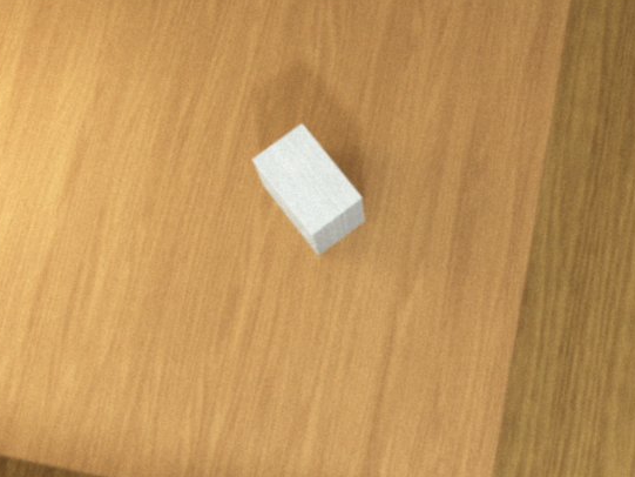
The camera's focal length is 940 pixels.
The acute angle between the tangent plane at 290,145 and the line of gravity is 90 degrees.
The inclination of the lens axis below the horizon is 74 degrees.
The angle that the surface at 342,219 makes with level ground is 89 degrees.
